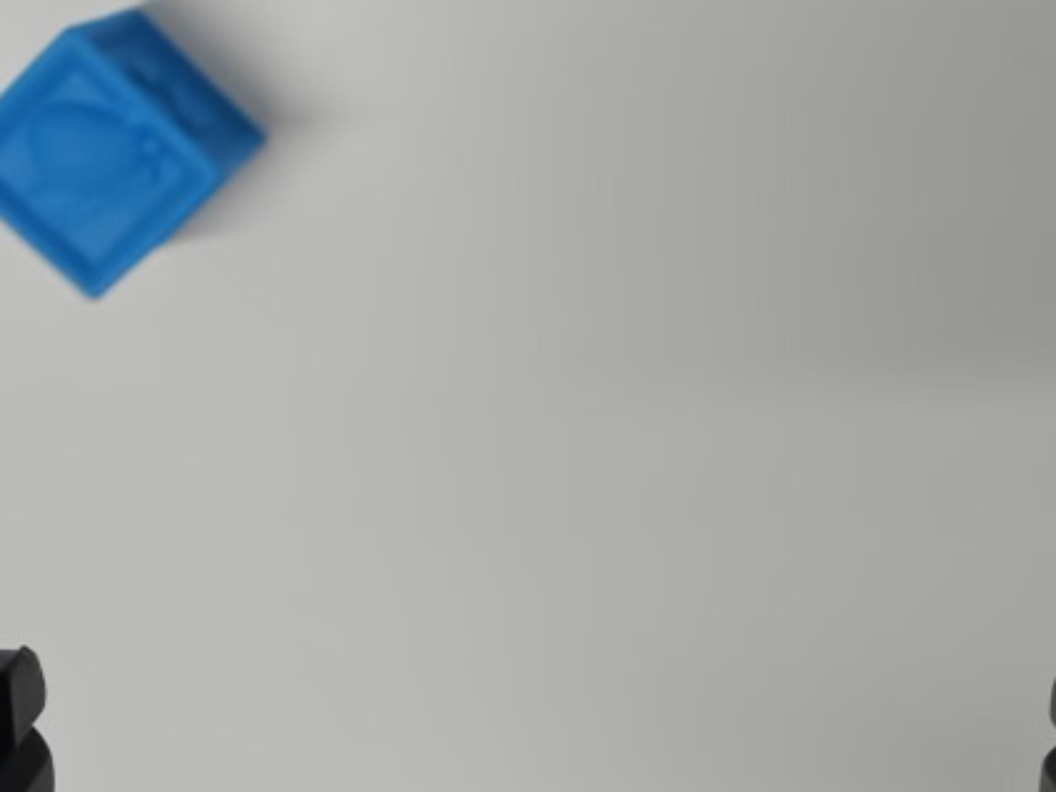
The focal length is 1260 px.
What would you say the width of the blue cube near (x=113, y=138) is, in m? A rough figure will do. 0.07
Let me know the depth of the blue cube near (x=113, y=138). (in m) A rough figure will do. 0.34
